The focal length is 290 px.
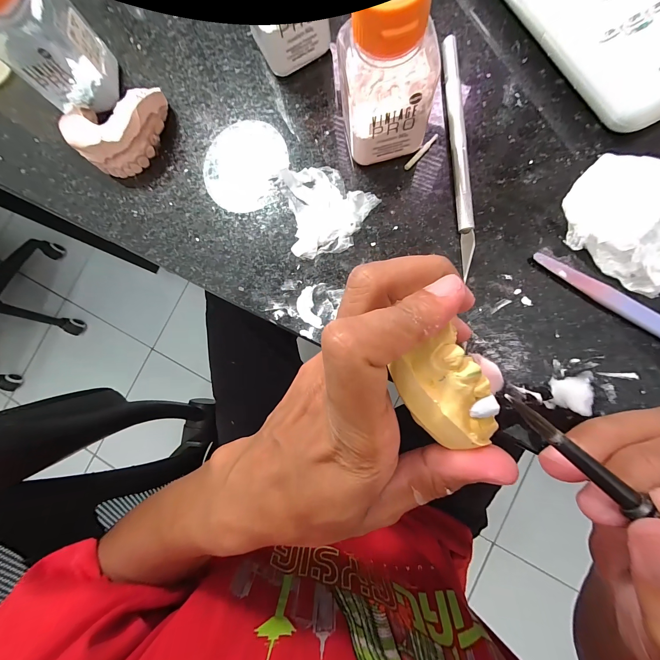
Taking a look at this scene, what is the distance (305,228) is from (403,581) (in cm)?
33.3

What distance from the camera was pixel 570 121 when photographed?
0.528 feet

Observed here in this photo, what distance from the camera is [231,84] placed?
0.621ft

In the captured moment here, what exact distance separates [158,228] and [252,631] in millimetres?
265

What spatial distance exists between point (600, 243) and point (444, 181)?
3.26 inches

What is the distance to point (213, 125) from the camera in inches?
7.36

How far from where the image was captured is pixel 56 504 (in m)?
0.398

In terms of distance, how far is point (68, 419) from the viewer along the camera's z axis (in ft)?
1.016

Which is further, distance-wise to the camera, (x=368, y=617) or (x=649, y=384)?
(x=368, y=617)

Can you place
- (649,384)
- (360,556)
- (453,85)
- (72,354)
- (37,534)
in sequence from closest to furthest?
(649,384) → (453,85) → (360,556) → (37,534) → (72,354)

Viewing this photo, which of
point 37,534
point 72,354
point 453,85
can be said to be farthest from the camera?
point 72,354

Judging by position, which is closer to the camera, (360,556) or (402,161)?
(402,161)

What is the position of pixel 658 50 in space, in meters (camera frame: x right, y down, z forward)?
(0.154, -0.131, 0.137)

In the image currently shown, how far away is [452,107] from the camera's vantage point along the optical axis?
16.4 cm

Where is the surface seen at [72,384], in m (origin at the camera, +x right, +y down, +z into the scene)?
(-1.087, 0.232, 1.230)

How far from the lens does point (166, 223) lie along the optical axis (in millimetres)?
183

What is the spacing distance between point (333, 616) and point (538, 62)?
14.74 inches

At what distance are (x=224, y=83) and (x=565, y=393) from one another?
0.893 ft

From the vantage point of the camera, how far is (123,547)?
21.9 centimetres

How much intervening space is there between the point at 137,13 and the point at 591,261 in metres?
0.330

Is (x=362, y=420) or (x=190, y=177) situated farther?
(x=190, y=177)

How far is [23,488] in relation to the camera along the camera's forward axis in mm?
341

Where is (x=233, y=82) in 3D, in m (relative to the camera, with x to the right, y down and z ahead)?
(-0.063, -0.161, 0.189)
